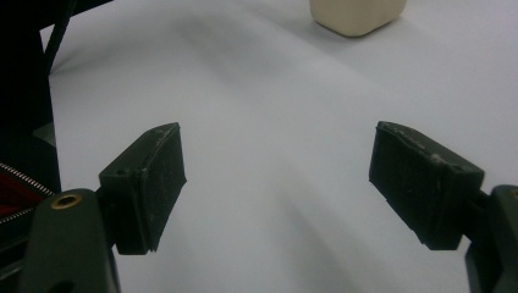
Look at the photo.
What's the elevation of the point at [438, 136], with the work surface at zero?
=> It's 0 millimeters up.
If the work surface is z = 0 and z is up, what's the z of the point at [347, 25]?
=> It's 17 millimeters up.
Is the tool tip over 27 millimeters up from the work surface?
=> Yes
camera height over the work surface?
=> The camera is at 157 millimeters.
